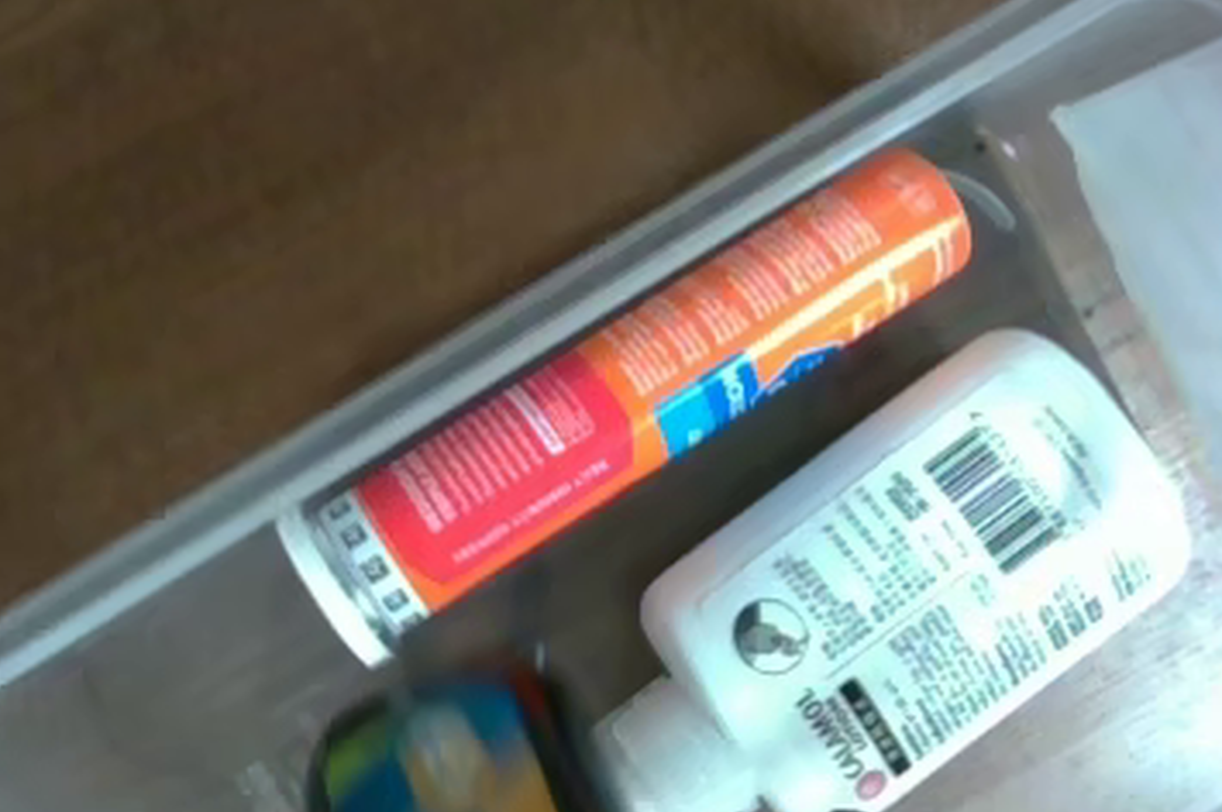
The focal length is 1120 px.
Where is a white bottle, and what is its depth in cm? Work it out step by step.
Location: (927, 583)
Edge pixels: (628, 800), (1128, 423)
Span in pixels = sqrt((1128 - 628)^2 + (800 - 423)^2) = 626 px
Actual span: about 11.9 cm
Distance from the camera = focal length * actual span / span in pixels = 1120 * 11.9 / 626 = 21.3 cm
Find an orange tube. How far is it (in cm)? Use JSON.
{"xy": [652, 380], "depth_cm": 20.2}
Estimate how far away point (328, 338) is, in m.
0.229
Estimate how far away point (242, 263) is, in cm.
22.6
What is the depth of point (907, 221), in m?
0.206
